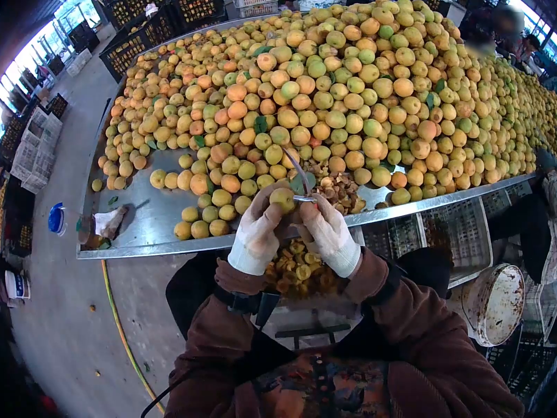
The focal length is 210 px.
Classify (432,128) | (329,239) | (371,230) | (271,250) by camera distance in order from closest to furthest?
(329,239) → (271,250) → (432,128) → (371,230)

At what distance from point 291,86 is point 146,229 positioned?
531 mm

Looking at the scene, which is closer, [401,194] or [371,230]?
[401,194]

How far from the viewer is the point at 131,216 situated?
534 mm

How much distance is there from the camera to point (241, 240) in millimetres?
314

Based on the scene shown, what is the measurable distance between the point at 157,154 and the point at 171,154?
5.0cm

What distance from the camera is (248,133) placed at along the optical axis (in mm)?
482

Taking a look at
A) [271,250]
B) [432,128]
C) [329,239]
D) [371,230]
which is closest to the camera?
[329,239]

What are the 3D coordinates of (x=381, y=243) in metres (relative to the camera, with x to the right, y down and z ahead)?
(0.442, 0.154, 0.839)

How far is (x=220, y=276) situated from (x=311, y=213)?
0.175 m

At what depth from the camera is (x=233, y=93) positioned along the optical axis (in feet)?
1.522

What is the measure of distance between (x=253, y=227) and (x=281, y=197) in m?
0.059

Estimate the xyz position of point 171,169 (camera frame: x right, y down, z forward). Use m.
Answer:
(-0.322, -0.115, 0.576)

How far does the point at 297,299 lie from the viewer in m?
0.630

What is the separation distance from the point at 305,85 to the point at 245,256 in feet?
1.294

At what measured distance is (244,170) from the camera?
0.460m

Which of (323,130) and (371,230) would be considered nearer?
(323,130)

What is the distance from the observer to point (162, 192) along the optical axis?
550mm

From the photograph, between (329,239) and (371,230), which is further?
(371,230)

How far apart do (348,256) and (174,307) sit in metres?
0.349

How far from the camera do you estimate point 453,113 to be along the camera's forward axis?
0.371 meters

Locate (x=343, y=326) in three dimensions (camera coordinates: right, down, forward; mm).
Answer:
(240, 453, 702)

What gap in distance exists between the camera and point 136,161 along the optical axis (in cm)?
54.0
